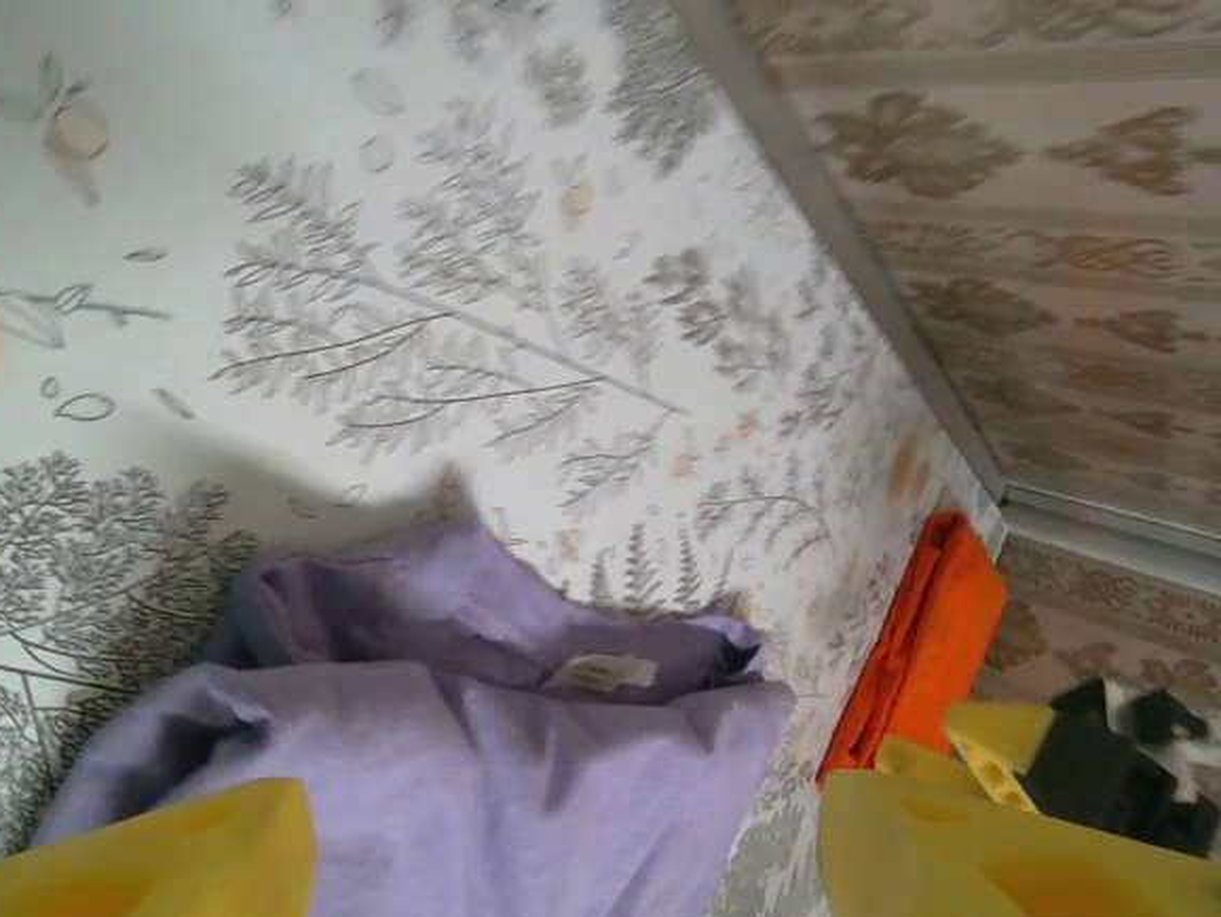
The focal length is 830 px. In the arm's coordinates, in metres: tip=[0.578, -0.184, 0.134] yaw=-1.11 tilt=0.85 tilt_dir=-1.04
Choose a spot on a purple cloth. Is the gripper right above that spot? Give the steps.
Purple cloth: pixel (529, 839)
Spot straight below the gripper: (159, 557)
Error right in the picture ~ 0.070 m
Error up in the picture ~ -0.107 m
Picture right, in the arm's axes = (cos(yaw), sin(yaw)) = (cos(-1.11), sin(-1.11)) = (0.445, -0.896)
Picture up, in the arm's axes = (-sin(yaw), cos(yaw)) = (0.896, 0.445)
Move = error right * picture right + error up * picture up = 0.070 * (0.445, -0.896) + (-0.107) * (0.896, 0.445) = (-0.065, -0.110) m
Goal = tip + move = (0.578, -0.184) + (-0.065, -0.110) = (0.513, -0.294) m
Length of the move = sqrt((-0.065)**2 + (-0.110)**2) = 0.128 m
Lined up (within 0.02 m)? 0.128 >= 0.02, so no
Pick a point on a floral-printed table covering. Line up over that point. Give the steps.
Floral-printed table covering: pixel (237, 275)
Spot straight below the gripper: (159, 557)
Error right in the picture ~ 0.024 m
Error up in the picture ~ 0.050 m
Picture right, in the arm's axes = (cos(yaw), sin(yaw)) = (cos(-1.11), sin(-1.11)) = (0.445, -0.896)
Picture up, in the arm's axes = (-sin(yaw), cos(yaw)) = (0.896, 0.445)
Move = error right * picture right + error up * picture up = 0.024 * (0.445, -0.896) + 0.050 * (0.896, 0.445) = (0.055, 0.001) m
Goal = tip + move = (0.578, -0.184) + (0.055, 0.001) = (0.633, -0.183) m
Length of the move = sqrt(0.055**2 + 0.001**2) = 0.055 m
Lined up before the move (within 0.02 m)? 0.055 >= 0.02, so no
